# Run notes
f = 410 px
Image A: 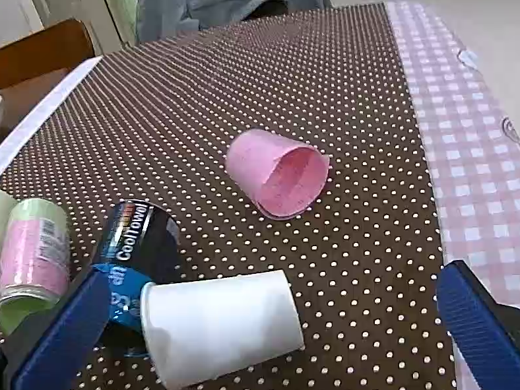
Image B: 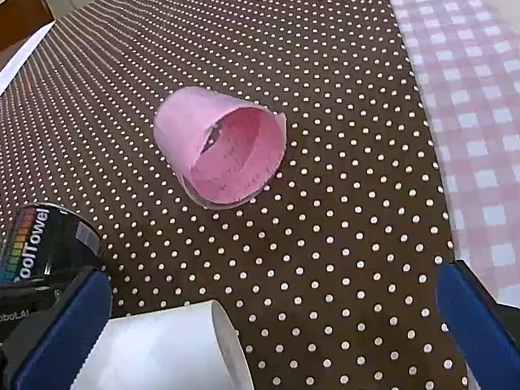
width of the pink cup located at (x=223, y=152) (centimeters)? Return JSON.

{"result_cm": 8.4}

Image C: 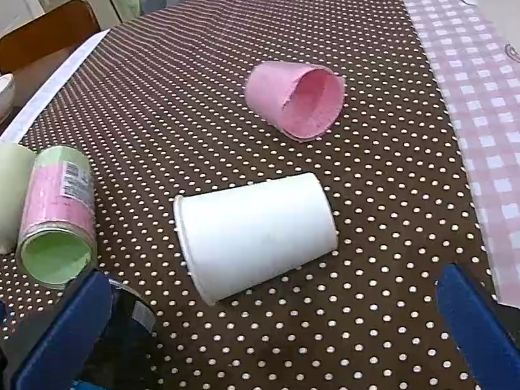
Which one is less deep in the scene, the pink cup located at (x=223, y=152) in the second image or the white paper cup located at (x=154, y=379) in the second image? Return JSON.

{"result": "white paper cup"}

